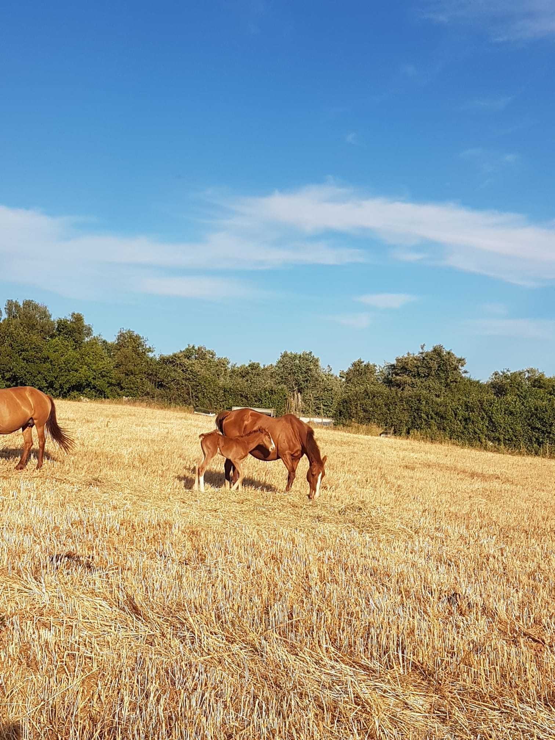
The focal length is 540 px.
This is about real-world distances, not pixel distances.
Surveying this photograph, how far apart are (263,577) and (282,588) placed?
0.34 meters

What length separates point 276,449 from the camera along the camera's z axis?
1097 cm

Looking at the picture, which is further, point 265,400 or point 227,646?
point 265,400

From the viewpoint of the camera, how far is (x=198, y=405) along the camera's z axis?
40.2m

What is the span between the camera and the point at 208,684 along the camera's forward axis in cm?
352

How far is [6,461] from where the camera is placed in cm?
1234

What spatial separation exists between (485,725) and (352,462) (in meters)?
15.0

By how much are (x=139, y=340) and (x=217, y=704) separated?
47.8 metres

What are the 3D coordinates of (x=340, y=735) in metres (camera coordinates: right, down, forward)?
(0.36, 2.13, 3.13)

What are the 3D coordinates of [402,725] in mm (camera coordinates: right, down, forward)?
(762, 2159, 3270)

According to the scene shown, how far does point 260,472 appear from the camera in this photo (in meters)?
14.1

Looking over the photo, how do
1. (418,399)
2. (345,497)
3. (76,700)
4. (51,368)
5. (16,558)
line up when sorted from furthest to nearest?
(51,368) > (418,399) > (345,497) > (16,558) > (76,700)

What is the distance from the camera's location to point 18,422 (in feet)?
37.7

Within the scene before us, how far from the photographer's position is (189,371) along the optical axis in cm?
5772

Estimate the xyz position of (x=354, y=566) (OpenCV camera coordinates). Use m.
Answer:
(0.90, 2.32, 6.33)

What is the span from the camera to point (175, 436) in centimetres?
2122

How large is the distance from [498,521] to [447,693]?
724 centimetres

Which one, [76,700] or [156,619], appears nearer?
[76,700]

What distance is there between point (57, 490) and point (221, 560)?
4.80 metres

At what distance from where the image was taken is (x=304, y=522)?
28.0ft

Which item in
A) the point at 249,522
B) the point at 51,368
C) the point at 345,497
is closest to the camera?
the point at 249,522

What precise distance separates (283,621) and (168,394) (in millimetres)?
38059

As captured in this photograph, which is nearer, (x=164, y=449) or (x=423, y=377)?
(x=164, y=449)
